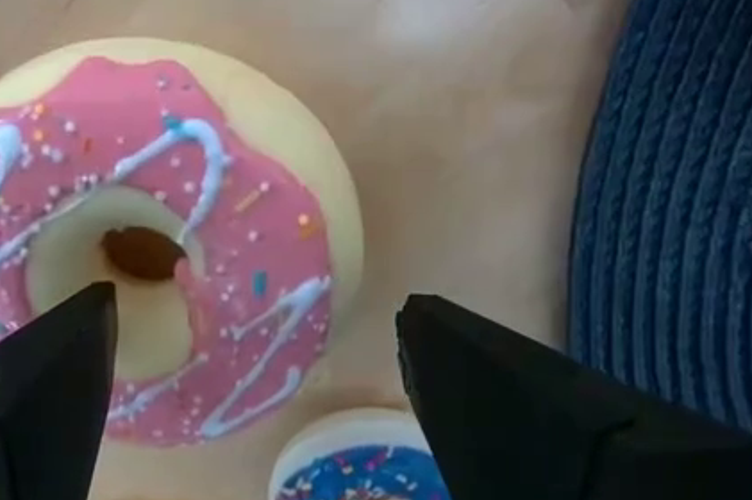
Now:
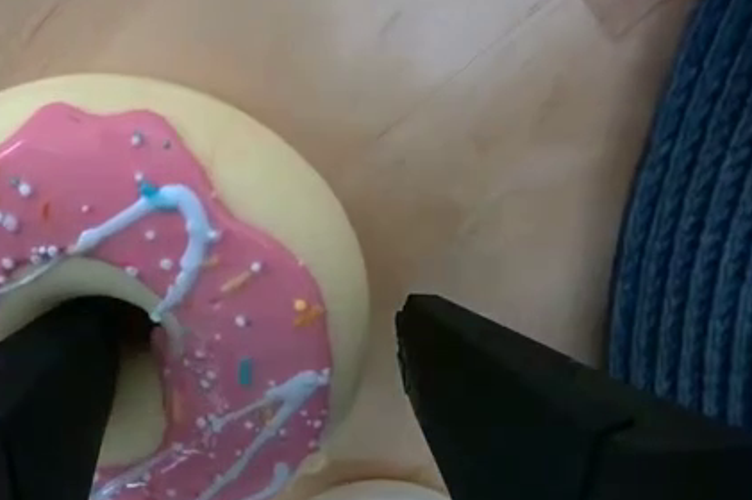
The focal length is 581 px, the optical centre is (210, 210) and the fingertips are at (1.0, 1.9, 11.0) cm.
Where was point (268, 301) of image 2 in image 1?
[276, 217]
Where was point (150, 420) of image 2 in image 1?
[179, 334]
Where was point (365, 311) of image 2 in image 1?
[358, 237]
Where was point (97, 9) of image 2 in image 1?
out of view
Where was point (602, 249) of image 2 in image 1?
[564, 192]
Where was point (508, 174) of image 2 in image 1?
[483, 123]
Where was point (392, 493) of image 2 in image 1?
[381, 417]
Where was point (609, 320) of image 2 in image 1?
[571, 260]
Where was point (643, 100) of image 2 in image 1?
[598, 61]
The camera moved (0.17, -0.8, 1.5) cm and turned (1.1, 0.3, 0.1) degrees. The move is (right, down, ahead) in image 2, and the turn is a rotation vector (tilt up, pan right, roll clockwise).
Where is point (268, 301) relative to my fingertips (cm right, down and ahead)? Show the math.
In image 1: (276, 217)
Lens distortion: small
With the camera's turn undone = (276, 217) rotated by (-1.1, -0.3, -0.1) degrees = (273, 228)
Parallax in y = 228 - 301 = -73 px
Pixels from centre = 228 - 210 = 18 px
Depth = (focal length * move down - pixels from centre * move ahead) / parallax = (581 * (-0.8) - 18 * 1.5) / (-73) = (-464.8 - 27) / (-73) = -491.8 / (-73) = 6.7 cm
Right of the camera = (x - centre x) * depth / focal length = (268 - 210) * 6.7 / 581 = 0.7 cm
Down from the camera = (y - centre y) * depth / focal length = (301 - 210) * 6.7 / 581 = 1.0 cm
From the fingertips = (right, down, depth) - fingertips = (0.7, 1.0, 6.7) - (1.0, 1.9, 11.0) = (-0.3, -0.9, -4.3) cm
Between the fingers? no
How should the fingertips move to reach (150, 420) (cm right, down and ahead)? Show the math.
In image 1: (179, 334)
Lens distortion: small
With the camera's turn undone = (179, 334) rotated by (-1.1, -0.3, -0.1) degrees = (176, 346)
Parallax in y = 346 - 420 = -74 px
Pixels from centre = 346 - 210 = 136 px
Depth = (focal length * move down - pixels from centre * move ahead) / parallax = (581 * (-0.8) - 136 * 1.5) / (-74) = (-464.8 - 204) / (-74) = -668.8 / (-74) = 9.0 cm
Right of the camera = (x - centre x) * depth / focal length = (150 - 210) * 9.0 / 581 = -0.9 cm
Down from the camera = (y - centre y) * depth / focal length = (420 - 210) * 9.0 / 581 = 3.3 cm
From the fingertips = (right, down, depth) - fingertips = (-0.9, 3.3, 9.0) - (1.0, 1.9, 11.0) = (-1.9, 1.4, -2.0) cm
Between the fingers? yes
